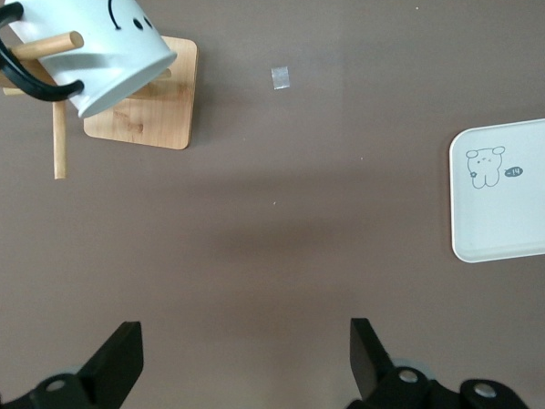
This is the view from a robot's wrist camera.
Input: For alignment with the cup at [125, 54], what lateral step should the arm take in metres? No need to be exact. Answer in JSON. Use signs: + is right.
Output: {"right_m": -0.09}
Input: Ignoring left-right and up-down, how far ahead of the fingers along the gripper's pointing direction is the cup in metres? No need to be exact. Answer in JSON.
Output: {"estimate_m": 0.10}
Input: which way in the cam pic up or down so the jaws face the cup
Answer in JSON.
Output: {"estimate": "up"}
